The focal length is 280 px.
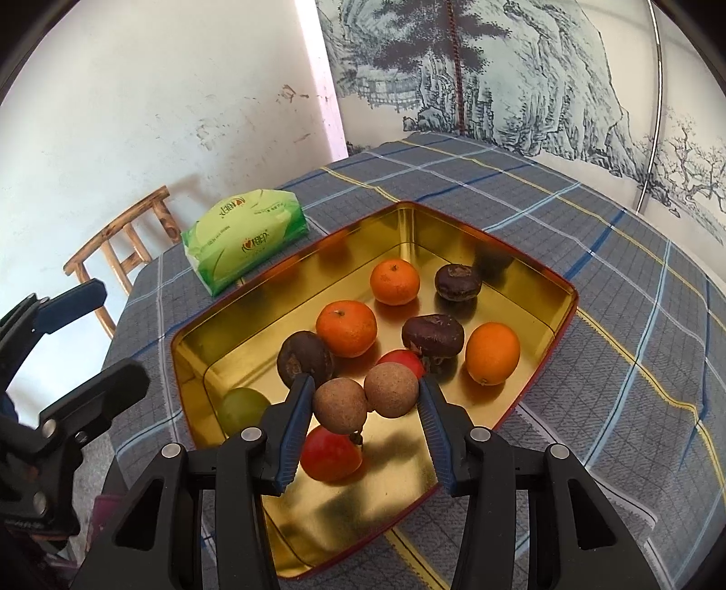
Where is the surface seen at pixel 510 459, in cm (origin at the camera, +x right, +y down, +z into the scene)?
(4.2, 4.3, 6.3)

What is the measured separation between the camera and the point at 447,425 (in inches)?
3.25

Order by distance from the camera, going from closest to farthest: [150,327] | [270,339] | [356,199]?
[270,339] < [150,327] < [356,199]

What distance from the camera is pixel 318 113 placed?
34.57 inches

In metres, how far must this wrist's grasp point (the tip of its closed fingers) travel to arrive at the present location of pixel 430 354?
0.054

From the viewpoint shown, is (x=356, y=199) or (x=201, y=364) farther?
(x=356, y=199)

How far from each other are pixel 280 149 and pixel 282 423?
1047mm

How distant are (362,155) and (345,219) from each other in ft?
0.892

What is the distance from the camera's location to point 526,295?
191mm

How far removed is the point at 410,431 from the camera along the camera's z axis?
156mm

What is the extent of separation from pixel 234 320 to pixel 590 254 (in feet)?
1.202

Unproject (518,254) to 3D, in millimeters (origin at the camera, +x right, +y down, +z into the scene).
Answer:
(112, -39, 179)

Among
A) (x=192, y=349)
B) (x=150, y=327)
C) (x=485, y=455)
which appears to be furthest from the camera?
(x=150, y=327)

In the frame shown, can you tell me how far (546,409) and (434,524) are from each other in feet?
0.333

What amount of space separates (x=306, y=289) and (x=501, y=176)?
1.223 feet

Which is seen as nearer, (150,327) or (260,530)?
(260,530)

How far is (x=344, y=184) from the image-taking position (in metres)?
0.410

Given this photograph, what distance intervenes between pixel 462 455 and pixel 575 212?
0.399 meters

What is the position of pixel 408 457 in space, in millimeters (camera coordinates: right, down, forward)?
(26, 87, 145)

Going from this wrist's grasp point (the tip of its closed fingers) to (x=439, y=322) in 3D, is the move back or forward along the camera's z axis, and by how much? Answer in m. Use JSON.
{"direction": "forward", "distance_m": 0.041}

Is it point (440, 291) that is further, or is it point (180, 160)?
point (180, 160)

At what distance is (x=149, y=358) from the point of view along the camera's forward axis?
0.724 feet

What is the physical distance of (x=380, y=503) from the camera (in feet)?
0.419

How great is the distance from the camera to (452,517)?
116mm

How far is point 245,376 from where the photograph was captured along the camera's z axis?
197 mm

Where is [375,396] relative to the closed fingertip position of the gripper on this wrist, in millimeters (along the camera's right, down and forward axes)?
(3, 0, -19)

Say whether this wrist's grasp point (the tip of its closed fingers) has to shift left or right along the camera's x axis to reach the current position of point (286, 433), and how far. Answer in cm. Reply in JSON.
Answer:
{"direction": "left", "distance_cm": 2.5}
